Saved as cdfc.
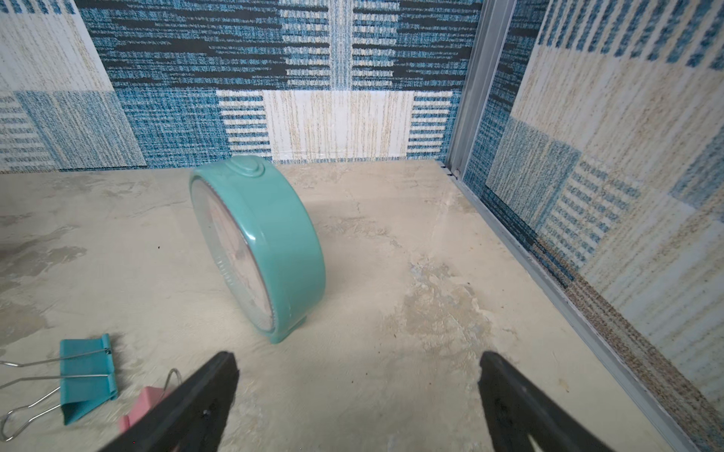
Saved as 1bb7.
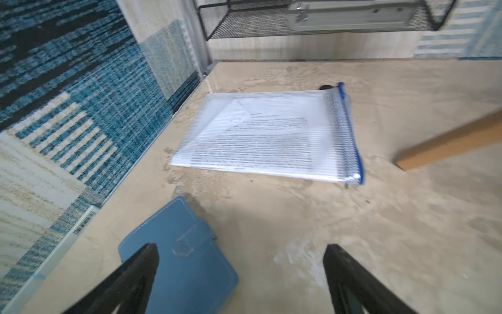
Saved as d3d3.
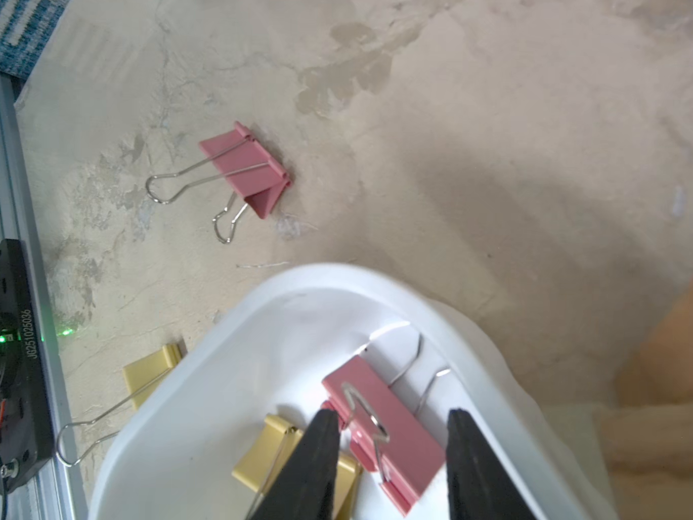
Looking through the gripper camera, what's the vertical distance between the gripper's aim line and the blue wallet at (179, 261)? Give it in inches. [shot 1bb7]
down 2.2

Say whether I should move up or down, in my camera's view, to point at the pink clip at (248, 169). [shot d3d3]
up

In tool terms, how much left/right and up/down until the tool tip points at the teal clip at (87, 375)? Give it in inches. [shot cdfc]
left 7.4, down 3.1

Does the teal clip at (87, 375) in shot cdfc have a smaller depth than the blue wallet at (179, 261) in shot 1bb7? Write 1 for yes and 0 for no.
0

